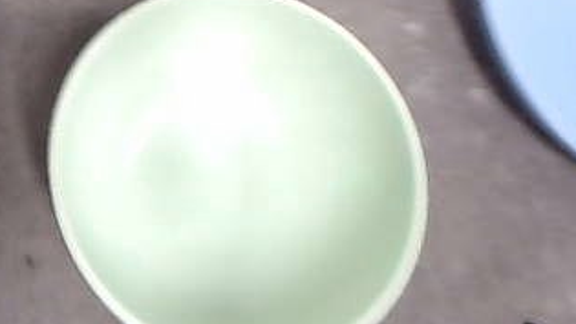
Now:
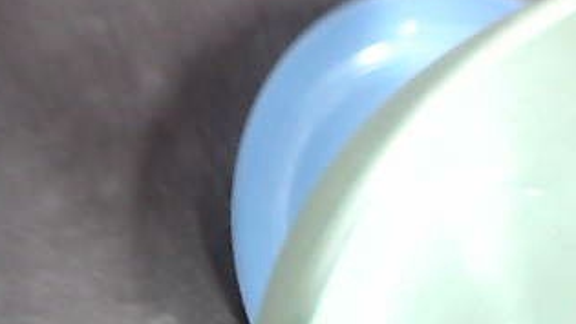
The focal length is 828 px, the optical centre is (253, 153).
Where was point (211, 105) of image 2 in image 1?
out of view
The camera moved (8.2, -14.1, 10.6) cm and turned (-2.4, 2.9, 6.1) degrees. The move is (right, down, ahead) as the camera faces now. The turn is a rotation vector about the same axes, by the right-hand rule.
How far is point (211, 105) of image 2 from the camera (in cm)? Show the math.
Same point in image 1: out of view, so can't triangulate
Estimated depth ≈ 31.6 cm
